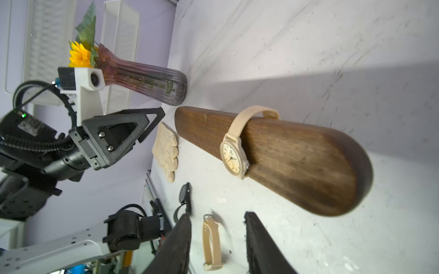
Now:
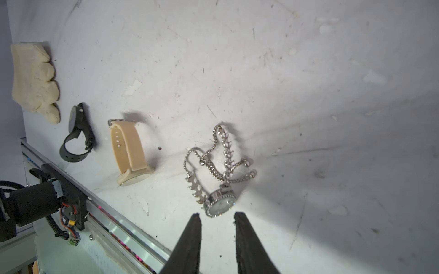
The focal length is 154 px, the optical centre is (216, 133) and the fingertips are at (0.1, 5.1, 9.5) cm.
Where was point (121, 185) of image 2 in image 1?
[204, 269]
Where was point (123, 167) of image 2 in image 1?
[207, 258]
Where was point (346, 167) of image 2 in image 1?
out of view
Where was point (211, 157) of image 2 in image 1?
out of view
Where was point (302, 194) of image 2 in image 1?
out of view
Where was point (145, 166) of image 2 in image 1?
[220, 264]
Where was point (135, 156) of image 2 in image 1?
[215, 256]
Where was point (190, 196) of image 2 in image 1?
out of view
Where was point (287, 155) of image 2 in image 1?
out of view
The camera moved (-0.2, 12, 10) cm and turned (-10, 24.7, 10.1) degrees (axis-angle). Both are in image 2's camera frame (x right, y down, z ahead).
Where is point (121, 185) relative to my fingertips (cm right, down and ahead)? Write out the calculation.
Same point in image 1: (204, 269)
Lens distortion: small, but non-square pixels can throw off triangulation
Estimated depth: about 15.3 cm
Right of the camera: about -9.5 cm
Down from the camera: about 4.8 cm
Offset = (right, down, depth) - fingertips = (-9.5, 4.8, 15.3) - (0.1, 5.1, 9.5) = (-9.6, -0.3, 5.8) cm
Between the fingers? no
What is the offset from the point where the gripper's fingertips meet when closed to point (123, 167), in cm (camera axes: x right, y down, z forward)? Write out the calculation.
Same point in image 1: (207, 258)
Lens distortion: small, but non-square pixels can throw off triangulation
Estimated depth: about 17.9 cm
Right of the camera: about -10.9 cm
Down from the camera: about 3.7 cm
Offset = (right, down, depth) - fingertips = (-10.9, 3.7, 17.9) - (0.1, 5.1, 9.5) = (-11.0, -1.4, 8.4) cm
Between the fingers? no
